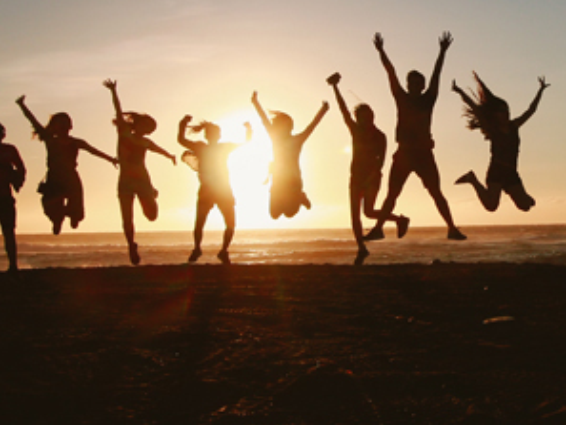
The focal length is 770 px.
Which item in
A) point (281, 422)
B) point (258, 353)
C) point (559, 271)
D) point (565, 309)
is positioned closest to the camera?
point (281, 422)

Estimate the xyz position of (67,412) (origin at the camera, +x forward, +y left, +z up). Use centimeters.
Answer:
(508, 139, -130)

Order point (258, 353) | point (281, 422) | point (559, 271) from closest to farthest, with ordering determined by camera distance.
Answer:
1. point (281, 422)
2. point (258, 353)
3. point (559, 271)

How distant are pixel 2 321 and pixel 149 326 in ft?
4.39

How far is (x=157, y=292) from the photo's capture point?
28.6 ft

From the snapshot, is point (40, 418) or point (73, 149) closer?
point (40, 418)

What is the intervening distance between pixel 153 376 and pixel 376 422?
1720mm

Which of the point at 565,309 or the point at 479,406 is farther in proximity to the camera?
the point at 565,309

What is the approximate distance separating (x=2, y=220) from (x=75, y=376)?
16.8 ft

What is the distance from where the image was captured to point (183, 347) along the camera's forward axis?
20.9 ft

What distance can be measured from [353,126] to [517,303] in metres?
4.00

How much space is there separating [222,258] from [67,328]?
6.23 m

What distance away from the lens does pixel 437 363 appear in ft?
19.2

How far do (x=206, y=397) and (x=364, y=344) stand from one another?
5.24 feet

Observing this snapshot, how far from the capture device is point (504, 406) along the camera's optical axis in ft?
16.5

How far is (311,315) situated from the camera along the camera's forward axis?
24.2 ft

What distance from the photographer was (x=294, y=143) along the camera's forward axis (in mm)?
11376

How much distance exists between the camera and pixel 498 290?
842cm

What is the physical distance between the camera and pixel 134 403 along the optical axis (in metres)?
5.21

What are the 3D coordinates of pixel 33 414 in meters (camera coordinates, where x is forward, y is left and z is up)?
(5.05, 1.60, -1.30)

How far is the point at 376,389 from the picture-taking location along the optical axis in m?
5.36

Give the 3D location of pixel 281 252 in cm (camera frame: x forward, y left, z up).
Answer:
(3447, 7, -178)

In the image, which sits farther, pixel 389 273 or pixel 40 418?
pixel 389 273
